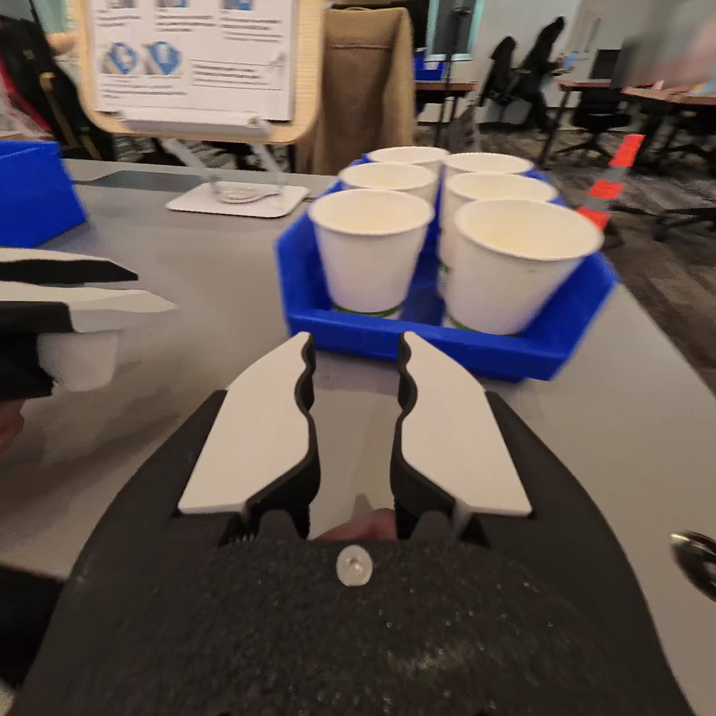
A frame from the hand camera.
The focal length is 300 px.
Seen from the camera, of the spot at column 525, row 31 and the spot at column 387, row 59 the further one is the spot at column 525, row 31.
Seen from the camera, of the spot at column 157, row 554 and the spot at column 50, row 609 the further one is the spot at column 50, row 609.
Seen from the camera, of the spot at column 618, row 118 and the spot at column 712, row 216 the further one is the spot at column 618, row 118.
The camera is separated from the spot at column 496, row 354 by twenty-one centimetres.
